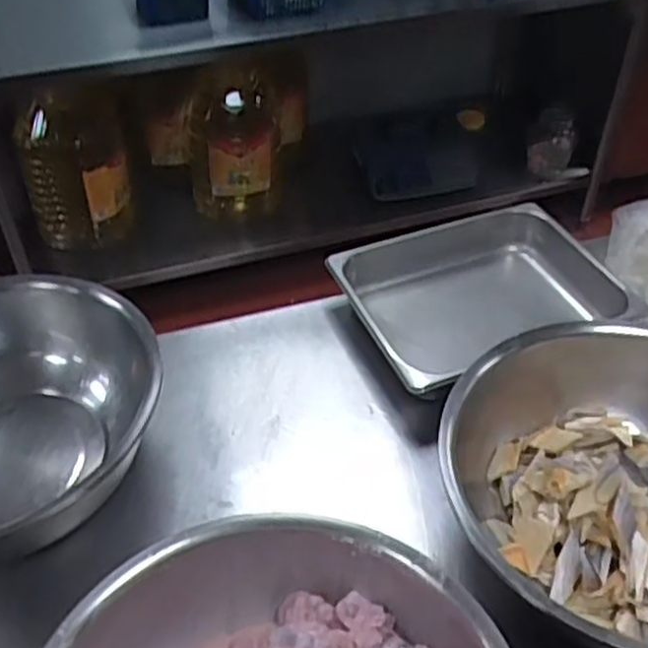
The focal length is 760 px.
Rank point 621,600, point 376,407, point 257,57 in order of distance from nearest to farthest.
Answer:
point 621,600 → point 376,407 → point 257,57

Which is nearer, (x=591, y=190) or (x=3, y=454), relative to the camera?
(x=3, y=454)

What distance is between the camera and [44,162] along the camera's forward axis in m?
1.563

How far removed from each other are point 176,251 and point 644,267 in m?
1.133

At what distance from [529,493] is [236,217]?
3.856 ft

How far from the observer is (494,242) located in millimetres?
1077

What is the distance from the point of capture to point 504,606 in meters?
0.698

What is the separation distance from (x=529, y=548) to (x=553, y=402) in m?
0.185

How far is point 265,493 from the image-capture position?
0.795 meters

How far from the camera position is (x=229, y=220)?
1777 millimetres

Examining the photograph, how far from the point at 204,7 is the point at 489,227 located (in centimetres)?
63.8

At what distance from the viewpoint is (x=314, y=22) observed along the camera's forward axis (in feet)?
3.789

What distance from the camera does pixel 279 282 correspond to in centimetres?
176.0

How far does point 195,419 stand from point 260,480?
101 millimetres

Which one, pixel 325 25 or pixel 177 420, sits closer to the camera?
pixel 177 420

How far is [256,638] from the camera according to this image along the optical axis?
0.653m

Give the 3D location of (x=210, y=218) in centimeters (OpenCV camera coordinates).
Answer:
(-26.6, -24.8, 177.5)

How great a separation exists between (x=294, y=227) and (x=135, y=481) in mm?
1137

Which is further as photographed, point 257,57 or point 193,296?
point 193,296

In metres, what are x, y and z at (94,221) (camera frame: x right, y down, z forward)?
(-0.511, -0.229, 1.686)

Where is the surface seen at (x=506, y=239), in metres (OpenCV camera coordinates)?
(0.259, -0.119, 1.077)

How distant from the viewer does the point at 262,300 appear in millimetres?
1760

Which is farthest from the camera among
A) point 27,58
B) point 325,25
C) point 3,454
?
point 27,58
